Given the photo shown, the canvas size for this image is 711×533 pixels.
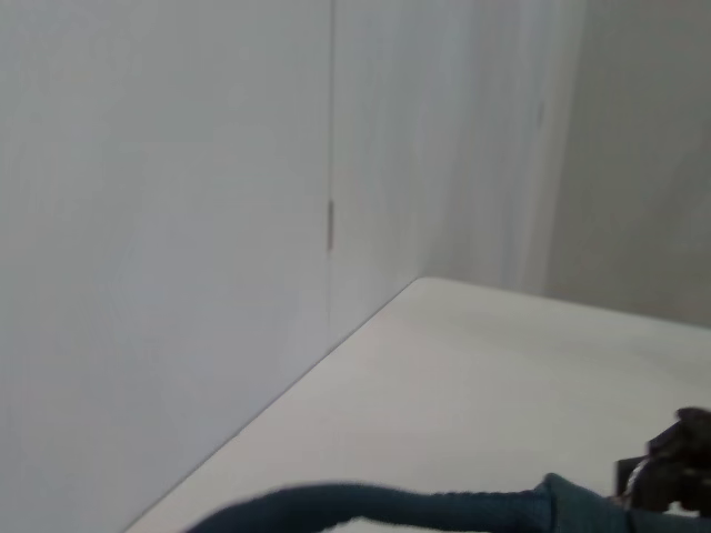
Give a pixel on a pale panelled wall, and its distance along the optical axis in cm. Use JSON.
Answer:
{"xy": [168, 222], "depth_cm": 37.2}

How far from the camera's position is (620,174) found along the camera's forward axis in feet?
4.737

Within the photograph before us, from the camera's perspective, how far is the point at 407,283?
738mm

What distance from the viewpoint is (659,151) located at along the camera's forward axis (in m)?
1.400

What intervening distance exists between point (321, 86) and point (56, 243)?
0.802 ft

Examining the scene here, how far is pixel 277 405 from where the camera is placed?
0.521m

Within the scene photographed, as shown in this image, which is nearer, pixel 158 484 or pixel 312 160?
pixel 158 484

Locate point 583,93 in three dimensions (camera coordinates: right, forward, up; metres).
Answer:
(0.489, 1.417, 0.366)

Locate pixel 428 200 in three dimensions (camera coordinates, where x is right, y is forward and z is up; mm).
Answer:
(87, 737, 76)

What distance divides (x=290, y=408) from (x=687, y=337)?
1.312 ft

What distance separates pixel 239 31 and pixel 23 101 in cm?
15.0

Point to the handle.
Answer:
(367,505)

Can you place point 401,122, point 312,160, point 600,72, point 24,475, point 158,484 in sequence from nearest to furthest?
1. point 24,475
2. point 158,484
3. point 312,160
4. point 401,122
5. point 600,72

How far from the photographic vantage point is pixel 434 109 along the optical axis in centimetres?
69.8

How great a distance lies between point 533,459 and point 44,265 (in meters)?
0.335

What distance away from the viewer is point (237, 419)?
478 mm

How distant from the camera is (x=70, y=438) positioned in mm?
341

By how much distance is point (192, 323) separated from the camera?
0.410m

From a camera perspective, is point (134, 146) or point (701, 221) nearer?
point (134, 146)
